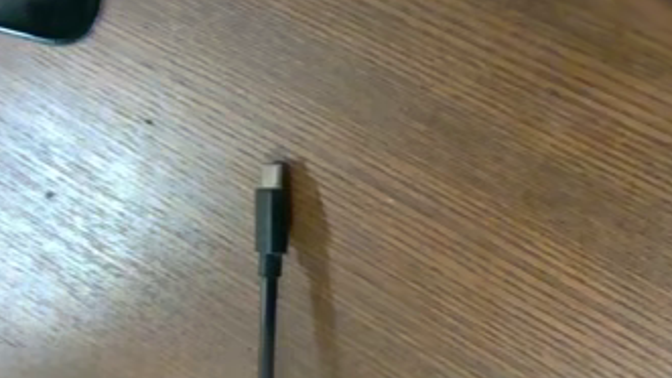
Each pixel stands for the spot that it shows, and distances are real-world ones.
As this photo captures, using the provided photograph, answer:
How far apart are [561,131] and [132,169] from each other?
13.2 centimetres

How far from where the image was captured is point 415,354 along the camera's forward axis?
18.2 centimetres

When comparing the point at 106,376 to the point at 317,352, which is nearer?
the point at 317,352

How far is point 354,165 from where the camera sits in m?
0.180

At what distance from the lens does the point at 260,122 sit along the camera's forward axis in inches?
7.51

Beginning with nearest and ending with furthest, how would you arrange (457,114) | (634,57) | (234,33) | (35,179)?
(634,57) → (457,114) → (234,33) → (35,179)

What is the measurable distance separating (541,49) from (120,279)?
0.152 m

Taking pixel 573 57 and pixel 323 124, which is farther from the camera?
pixel 323 124

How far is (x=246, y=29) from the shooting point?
187mm

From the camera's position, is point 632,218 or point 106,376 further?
point 106,376

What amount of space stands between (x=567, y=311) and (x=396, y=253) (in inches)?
1.87

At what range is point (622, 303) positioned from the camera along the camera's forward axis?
154 millimetres

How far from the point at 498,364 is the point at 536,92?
72 mm

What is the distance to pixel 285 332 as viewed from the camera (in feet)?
0.656

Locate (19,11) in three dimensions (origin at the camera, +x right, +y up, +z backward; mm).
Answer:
(-53, 30, -119)

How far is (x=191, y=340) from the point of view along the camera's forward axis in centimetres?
21.7

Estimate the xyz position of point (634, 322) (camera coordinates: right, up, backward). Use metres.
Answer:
(0.073, -0.033, -0.154)

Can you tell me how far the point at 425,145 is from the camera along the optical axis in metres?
0.170

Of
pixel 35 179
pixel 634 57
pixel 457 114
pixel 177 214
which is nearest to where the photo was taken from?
pixel 634 57

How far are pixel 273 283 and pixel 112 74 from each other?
8.3 centimetres

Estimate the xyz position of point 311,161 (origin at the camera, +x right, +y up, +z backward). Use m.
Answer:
(-0.006, 0.008, -0.186)

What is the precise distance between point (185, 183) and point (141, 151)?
0.018 m

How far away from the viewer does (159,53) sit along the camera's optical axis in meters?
0.202
